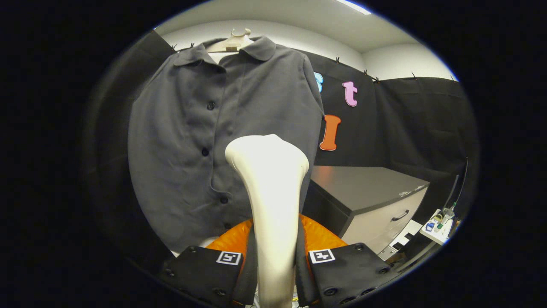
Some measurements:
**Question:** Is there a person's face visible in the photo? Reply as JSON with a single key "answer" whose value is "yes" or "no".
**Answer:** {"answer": "no"}

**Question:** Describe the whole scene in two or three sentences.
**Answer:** A fisheye view shows a gripper with black and orange parts, and a smooth cream-coloured object in front of a dark grey button-up shirt that is hung up. Black cloth covers much of the walls, with colourful letters attached to it. A cabinet with a drawer stands to the right, and some small items sit beyond it.

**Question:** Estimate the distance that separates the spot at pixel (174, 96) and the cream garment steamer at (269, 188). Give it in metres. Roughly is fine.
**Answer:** ~0.31 metres.

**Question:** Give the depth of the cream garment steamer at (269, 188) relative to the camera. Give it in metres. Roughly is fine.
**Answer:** ~0.12 metres.

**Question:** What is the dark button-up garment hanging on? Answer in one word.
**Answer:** Hanger

